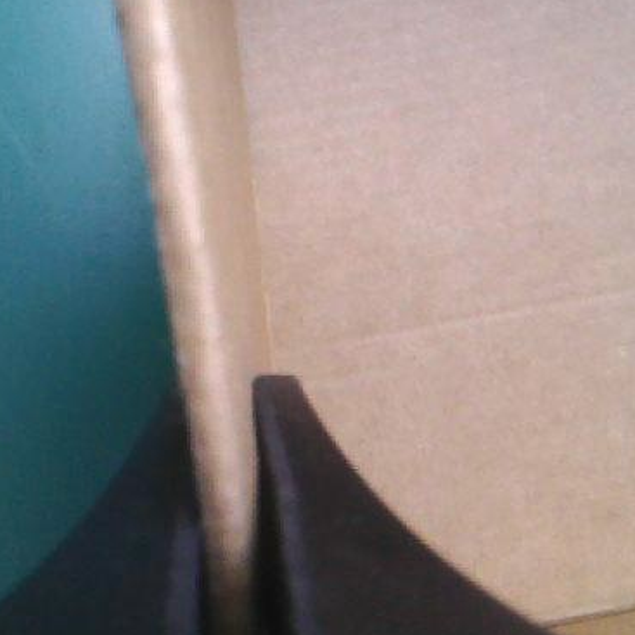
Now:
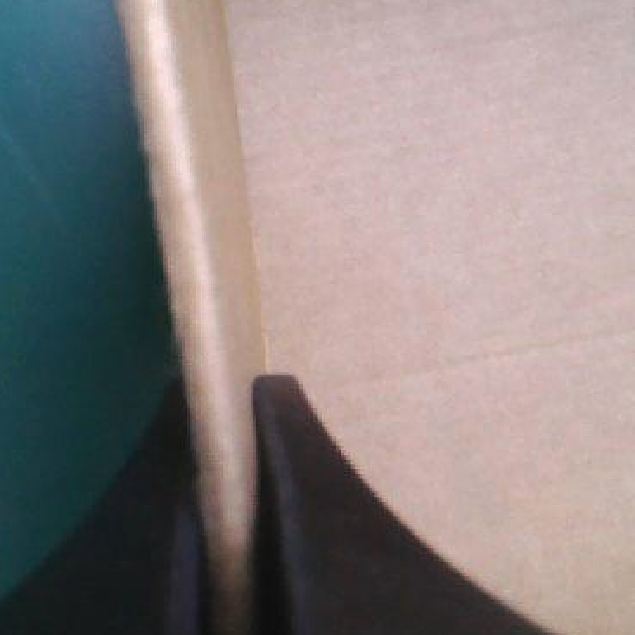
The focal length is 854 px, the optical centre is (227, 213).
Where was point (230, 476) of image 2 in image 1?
moved
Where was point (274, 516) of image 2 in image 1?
on the gripper
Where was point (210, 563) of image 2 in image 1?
on the gripper
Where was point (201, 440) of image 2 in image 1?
moved
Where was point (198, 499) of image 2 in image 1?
on the gripper
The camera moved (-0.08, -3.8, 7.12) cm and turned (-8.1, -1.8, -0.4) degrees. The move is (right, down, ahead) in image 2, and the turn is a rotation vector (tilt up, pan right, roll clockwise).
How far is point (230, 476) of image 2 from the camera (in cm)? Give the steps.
In image 1: it moved, so can't triangulate
Depth ≈ 8.7 cm
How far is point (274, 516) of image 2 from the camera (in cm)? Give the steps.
In image 1: it moves with the camera, so can't triangulate
Depth ≈ 8.5 cm
